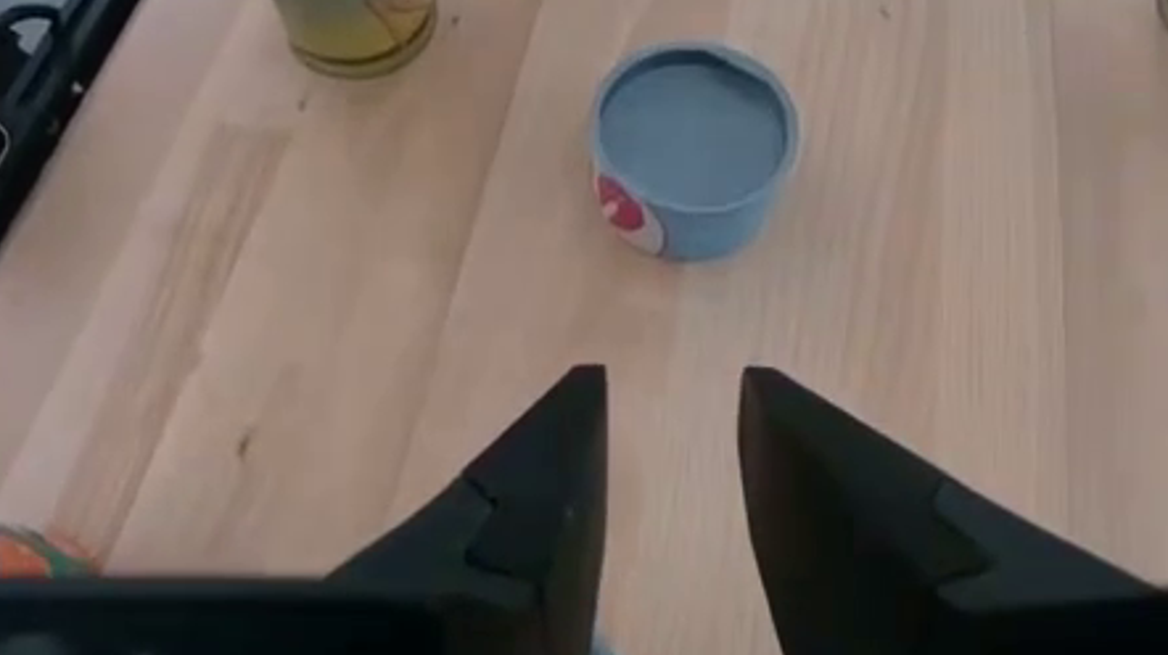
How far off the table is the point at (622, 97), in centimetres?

approximately 2.7 centimetres

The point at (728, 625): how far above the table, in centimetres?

approximately 0.0 centimetres

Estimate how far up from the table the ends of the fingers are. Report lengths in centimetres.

approximately 14.9 centimetres

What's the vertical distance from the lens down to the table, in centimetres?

approximately 25.5 centimetres

